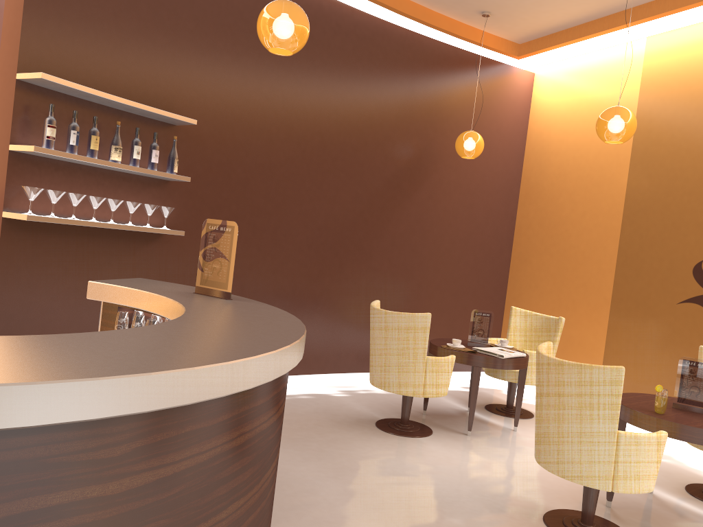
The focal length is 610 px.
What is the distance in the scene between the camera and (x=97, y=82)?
4.29 metres

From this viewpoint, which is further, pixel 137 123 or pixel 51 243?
pixel 137 123

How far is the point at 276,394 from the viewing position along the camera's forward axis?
2199 millimetres

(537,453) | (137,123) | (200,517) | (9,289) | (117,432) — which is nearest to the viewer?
(117,432)

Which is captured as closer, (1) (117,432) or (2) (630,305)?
(1) (117,432)

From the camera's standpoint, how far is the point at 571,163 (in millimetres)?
6800

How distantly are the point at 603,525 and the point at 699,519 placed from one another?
2.67 ft

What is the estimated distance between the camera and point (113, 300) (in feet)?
10.7

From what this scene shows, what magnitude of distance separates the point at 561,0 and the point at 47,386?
588 centimetres

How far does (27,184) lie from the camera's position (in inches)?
155

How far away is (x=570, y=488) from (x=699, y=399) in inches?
39.9

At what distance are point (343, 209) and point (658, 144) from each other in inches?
123

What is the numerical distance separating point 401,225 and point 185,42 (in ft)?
9.60

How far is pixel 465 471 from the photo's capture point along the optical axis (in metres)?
4.22

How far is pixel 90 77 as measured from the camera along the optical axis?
4.24 metres

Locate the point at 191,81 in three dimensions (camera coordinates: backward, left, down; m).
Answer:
(-4.93, 1.29, -1.48)

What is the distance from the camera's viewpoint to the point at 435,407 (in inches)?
230

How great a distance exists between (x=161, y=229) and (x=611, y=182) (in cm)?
451

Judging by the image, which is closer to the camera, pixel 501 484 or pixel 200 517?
pixel 200 517

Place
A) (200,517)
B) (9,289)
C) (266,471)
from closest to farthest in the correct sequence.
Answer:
(200,517) → (266,471) → (9,289)

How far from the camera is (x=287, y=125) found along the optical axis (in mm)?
5689

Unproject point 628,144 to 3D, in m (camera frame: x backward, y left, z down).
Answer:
(-6.17, -2.81, -1.21)

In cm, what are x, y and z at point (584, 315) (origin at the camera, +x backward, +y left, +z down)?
(-646, -247, 55)
